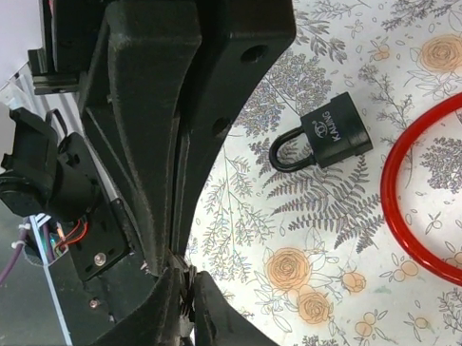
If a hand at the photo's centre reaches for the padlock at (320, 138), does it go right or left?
Right.
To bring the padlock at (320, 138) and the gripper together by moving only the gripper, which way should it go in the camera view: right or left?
Right.
